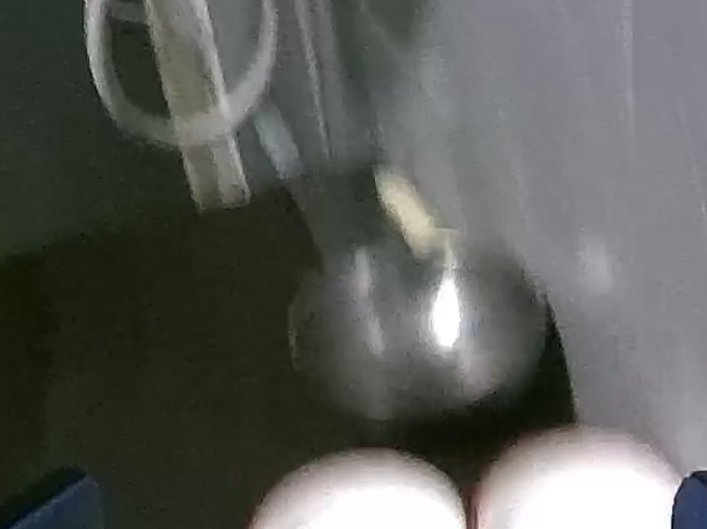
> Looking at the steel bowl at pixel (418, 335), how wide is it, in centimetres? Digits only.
13.1
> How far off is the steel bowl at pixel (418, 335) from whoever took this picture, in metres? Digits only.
0.461
